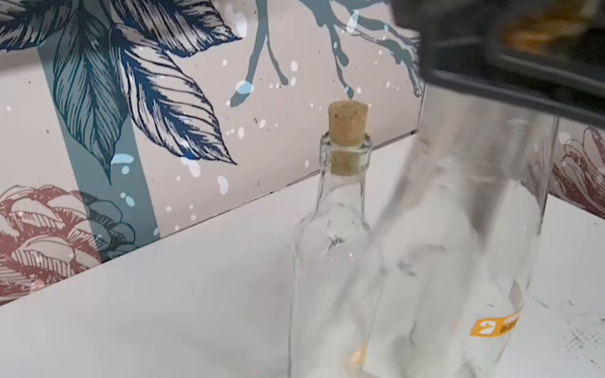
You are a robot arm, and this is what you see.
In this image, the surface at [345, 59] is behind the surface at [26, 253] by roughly 24 centimetres.
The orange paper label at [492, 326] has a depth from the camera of 36 centimetres.
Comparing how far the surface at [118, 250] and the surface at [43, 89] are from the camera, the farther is the surface at [118, 250].
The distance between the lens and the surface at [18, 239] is 53 centimetres.
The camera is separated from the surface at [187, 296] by 53 centimetres.
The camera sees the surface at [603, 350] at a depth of 50 centimetres.
